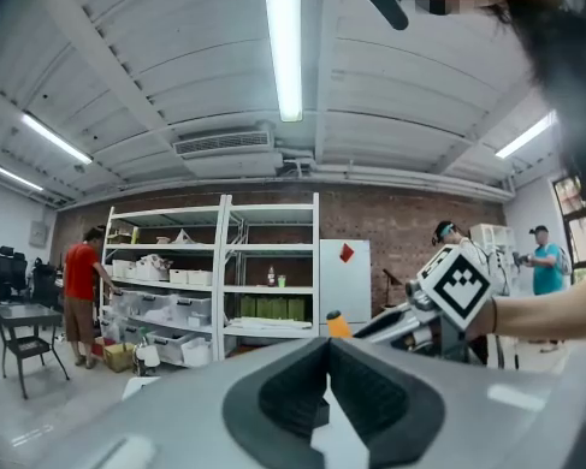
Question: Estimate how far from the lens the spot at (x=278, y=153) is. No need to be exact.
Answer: Maybe 2.2 metres.

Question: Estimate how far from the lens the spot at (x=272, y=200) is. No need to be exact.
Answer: Maybe 2.7 metres.

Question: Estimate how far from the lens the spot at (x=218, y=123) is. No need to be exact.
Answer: Maybe 2.1 metres.

